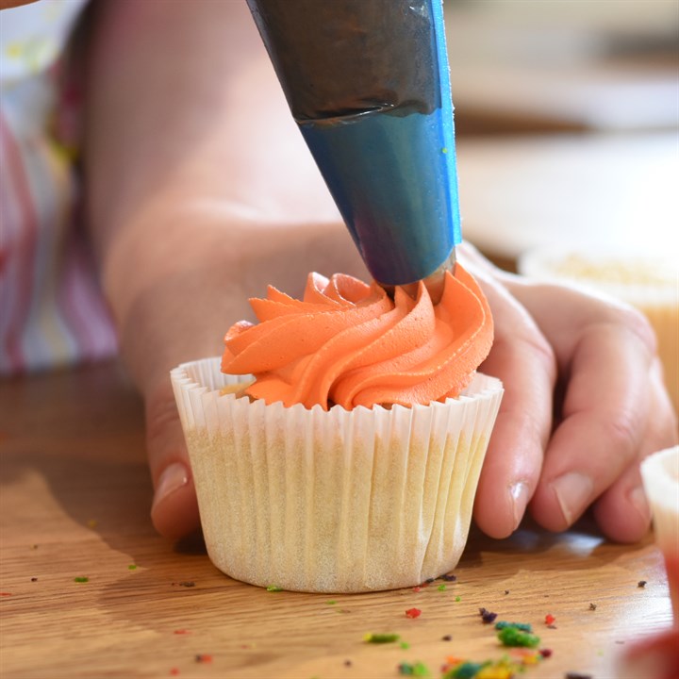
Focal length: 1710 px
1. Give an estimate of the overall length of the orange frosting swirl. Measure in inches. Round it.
2
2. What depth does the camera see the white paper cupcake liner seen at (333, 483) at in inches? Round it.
14
